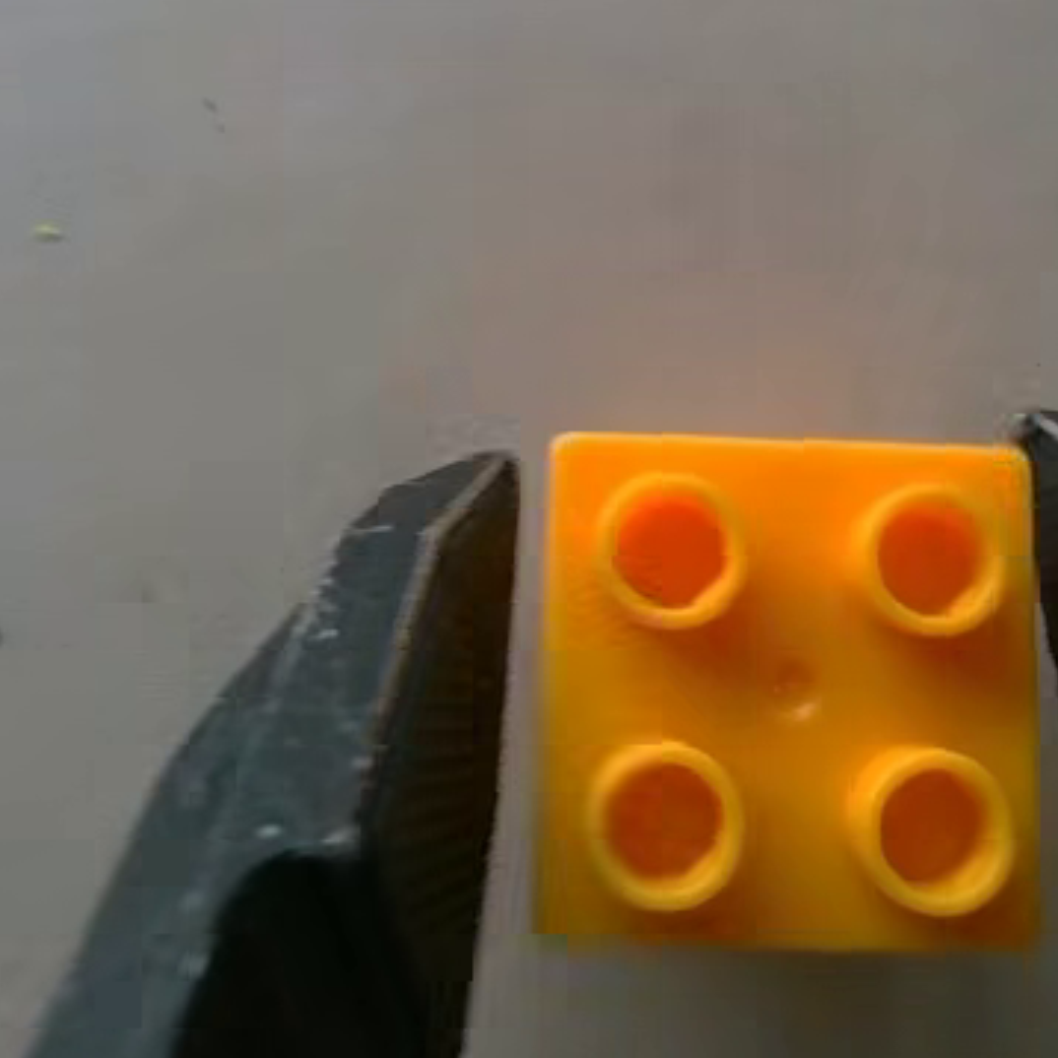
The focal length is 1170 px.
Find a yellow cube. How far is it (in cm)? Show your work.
Position in the image: (787, 690)
Opposite edges: (784, 946), (793, 441)
Apparent span = sqrt((793 - 784)^2 + (946 - 441)^2) = 505 px
Physical span: about 3.6 cm
Distance = focal length * physical span / apparent span = 1170 * 3.6 / 505 = 8.3 cm
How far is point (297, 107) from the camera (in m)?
0.123
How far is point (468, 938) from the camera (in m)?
0.080
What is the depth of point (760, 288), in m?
0.118
